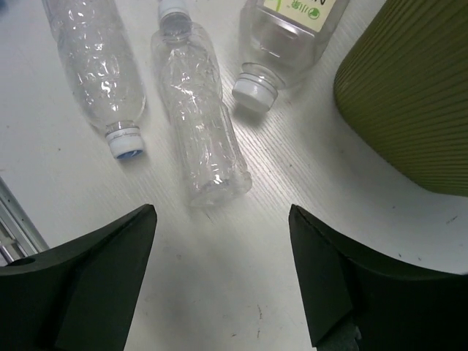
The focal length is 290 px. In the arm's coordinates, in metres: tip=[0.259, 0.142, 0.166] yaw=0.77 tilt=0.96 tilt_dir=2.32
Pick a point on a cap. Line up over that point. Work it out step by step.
Cap: pixel (126, 142)
Going straight down, the gripper lands at: (225, 205)
Error right in the image: about -0.089 m
Error up in the image: about 0.057 m
Image right, in the arm's axes = (cos(yaw), sin(yaw)) = (cos(0.77), sin(0.77)) = (0.718, 0.696)
Image up, in the arm's axes = (-sin(yaw), cos(yaw)) = (-0.696, 0.718)
Move = error right * image right + error up * image up = -0.089 * (0.718, 0.696) + 0.057 * (-0.696, 0.718) = (-0.104, -0.021) m
New position = tip + move = (0.259, 0.142) + (-0.104, -0.021) = (0.155, 0.121) m
Distance to move = sqrt((-0.104)^2 + (-0.021)^2) = 0.106 m
Lined up before the move (within 0.02 m)? 0.106 >= 0.02, so no
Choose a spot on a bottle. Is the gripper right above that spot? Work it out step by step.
Bottle: pixel (88, 31)
Going straight down, the gripper lands at: (225, 205)
Error right in the image: about -0.132 m
Error up in the image: about 0.168 m
Image right, in the arm's axes = (cos(yaw), sin(yaw)) = (cos(0.77), sin(0.77)) = (0.718, 0.696)
Image up, in the arm's axes = (-sin(yaw), cos(yaw)) = (-0.696, 0.718)
Move = error right * image right + error up * image up = -0.132 * (0.718, 0.696) + 0.168 * (-0.696, 0.718) = (-0.212, 0.029) m
New position = tip + move = (0.259, 0.142) + (-0.212, 0.029) = (0.047, 0.171) m
Distance to move = sqrt((-0.212)^2 + 0.029^2) = 0.214 m
Lined up (within 0.02 m)? 0.214 >= 0.02, so no
